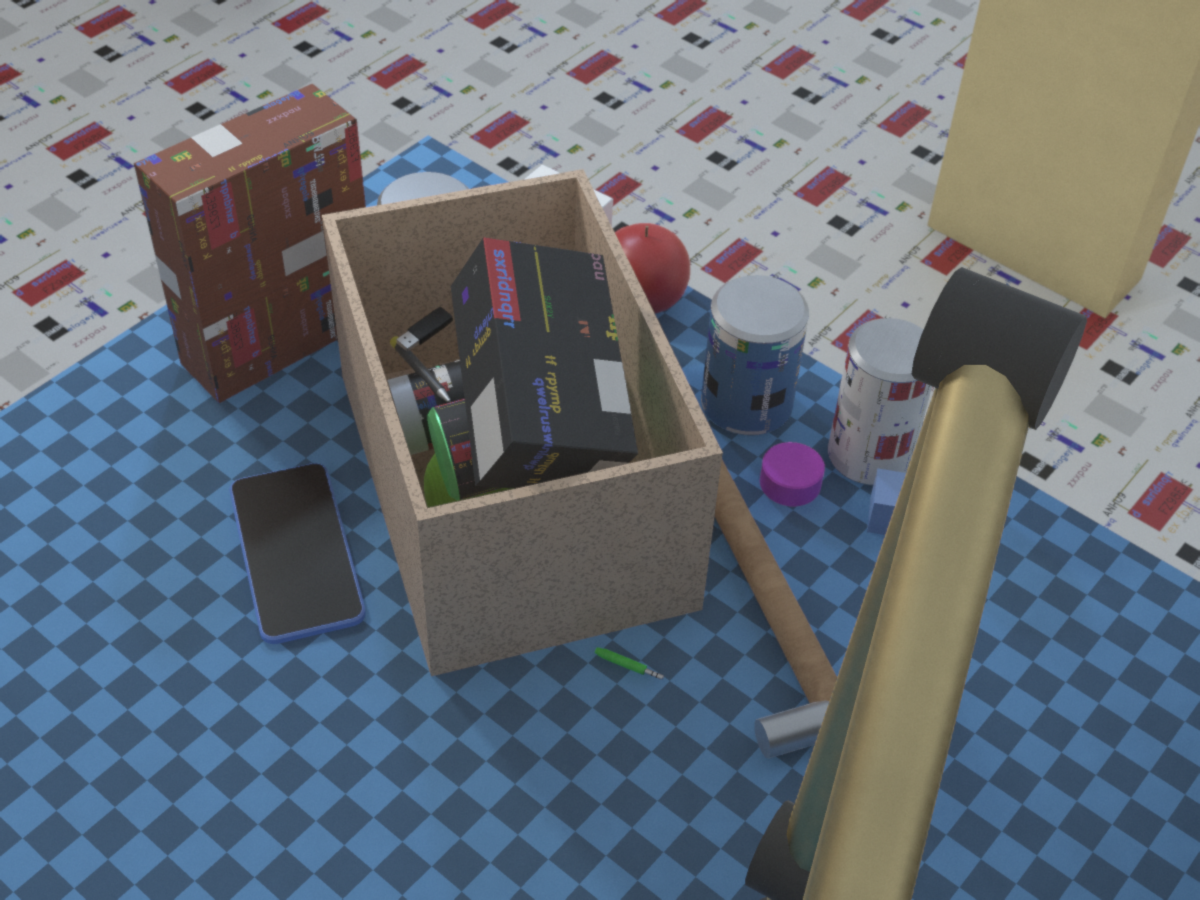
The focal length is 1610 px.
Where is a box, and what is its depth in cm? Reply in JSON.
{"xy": [540, 365], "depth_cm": 103.4}
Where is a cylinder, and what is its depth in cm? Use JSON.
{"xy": [791, 474], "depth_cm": 121.4}
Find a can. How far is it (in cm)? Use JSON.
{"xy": [878, 401], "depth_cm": 116.7}
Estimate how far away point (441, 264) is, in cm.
123.2
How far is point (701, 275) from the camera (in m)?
2.68
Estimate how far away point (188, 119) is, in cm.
291.9
